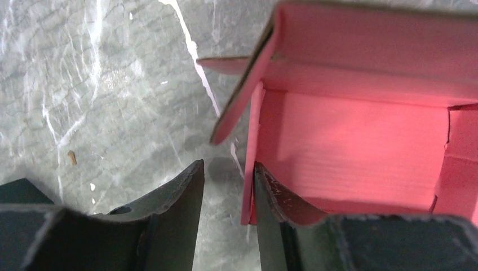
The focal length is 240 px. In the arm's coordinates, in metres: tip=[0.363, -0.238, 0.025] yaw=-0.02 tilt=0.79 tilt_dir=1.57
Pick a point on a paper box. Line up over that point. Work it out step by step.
Paper box: pixel (337, 116)
Going straight down, the gripper lands at: (229, 162)
Error right in the image ≈ 0.067 m
Error up in the image ≈ 0.031 m
Image right, in the arm's axes = (cos(yaw), sin(yaw)) = (cos(-0.02), sin(-0.02)) = (1.000, -0.020)
Image up, in the arm's axes = (-sin(yaw), cos(yaw)) = (0.020, 1.000)
Move = error right × image right + error up × image up = 0.067 × (1.000, -0.020) + 0.031 × (0.020, 1.000) = (0.068, 0.030) m
Target = tip + move = (0.363, -0.238) + (0.068, 0.030) = (0.431, -0.208) m
Length of the move = √(0.068² + 0.030²) = 0.074 m
Lined up to begin with (within 0.02 m)? 0.074 ≥ 0.02, so no
